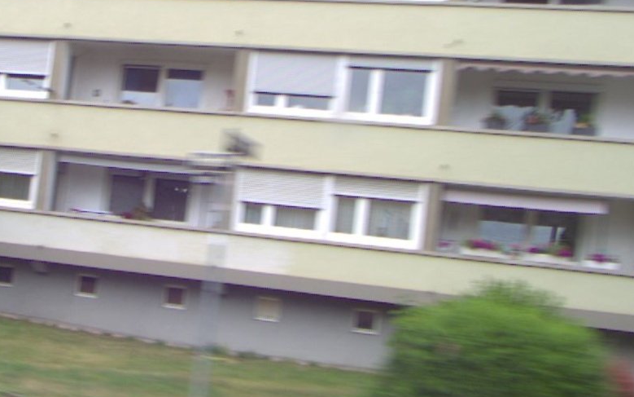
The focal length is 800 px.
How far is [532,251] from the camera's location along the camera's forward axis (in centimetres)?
1890

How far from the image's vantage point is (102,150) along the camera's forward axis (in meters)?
19.7

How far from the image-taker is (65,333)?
17.0 metres

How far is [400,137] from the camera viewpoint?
63.7 feet

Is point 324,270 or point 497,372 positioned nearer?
point 497,372

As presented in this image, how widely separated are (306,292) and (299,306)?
33.9 inches

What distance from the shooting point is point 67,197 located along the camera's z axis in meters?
20.9

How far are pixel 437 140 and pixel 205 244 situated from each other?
18.9 feet

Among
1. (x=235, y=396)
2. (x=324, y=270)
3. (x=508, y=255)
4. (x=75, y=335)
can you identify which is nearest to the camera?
(x=235, y=396)

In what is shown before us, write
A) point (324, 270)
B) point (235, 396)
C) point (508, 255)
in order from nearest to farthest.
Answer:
1. point (235, 396)
2. point (324, 270)
3. point (508, 255)

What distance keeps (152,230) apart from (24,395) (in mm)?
11390

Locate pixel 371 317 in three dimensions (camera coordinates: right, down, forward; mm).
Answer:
(1255, 2752, 19764)

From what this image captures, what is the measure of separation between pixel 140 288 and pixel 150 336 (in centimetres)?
121

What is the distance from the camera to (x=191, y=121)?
774 inches

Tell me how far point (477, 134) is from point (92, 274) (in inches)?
384

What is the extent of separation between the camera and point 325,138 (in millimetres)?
19463

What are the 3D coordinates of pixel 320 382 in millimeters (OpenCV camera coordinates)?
(44, 2981, 13634)

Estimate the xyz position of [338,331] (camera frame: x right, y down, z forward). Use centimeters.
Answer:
(47, 307, 1959)

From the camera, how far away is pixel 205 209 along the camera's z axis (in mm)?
20669

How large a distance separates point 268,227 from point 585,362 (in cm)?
1088

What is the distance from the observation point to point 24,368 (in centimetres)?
979

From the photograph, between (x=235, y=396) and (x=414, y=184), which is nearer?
(x=235, y=396)

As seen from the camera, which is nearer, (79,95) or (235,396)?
(235,396)
